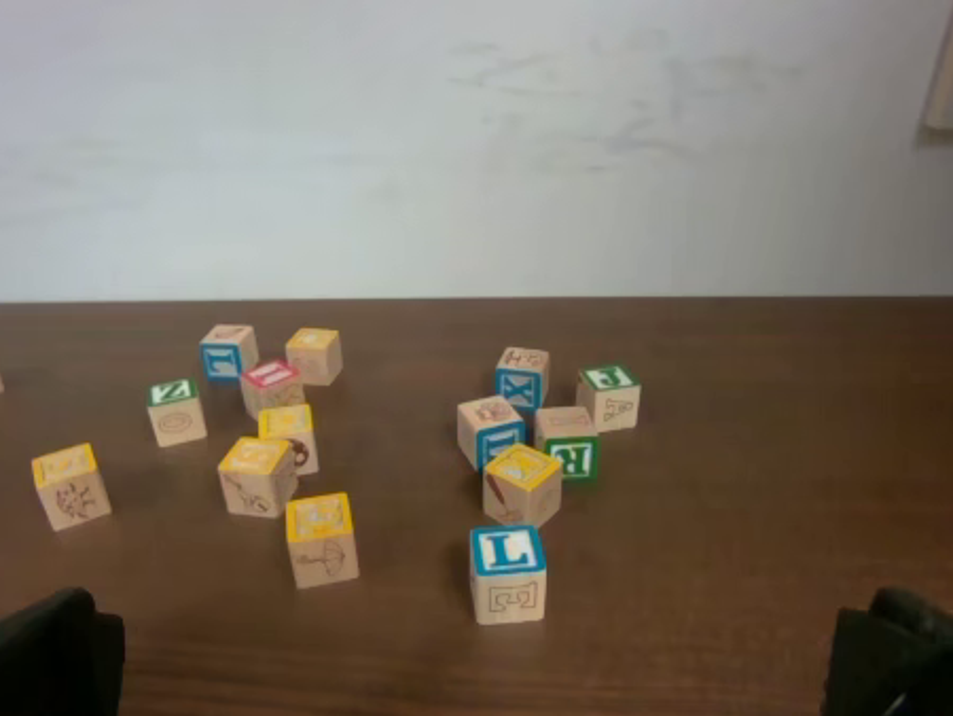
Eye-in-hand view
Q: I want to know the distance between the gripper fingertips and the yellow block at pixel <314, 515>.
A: It measures 25 cm.
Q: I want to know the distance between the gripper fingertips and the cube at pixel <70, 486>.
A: It measures 34 cm.
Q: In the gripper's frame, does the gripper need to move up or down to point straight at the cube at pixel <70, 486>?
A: Move down.
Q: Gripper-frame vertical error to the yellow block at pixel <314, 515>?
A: The gripper should go 13 cm down.
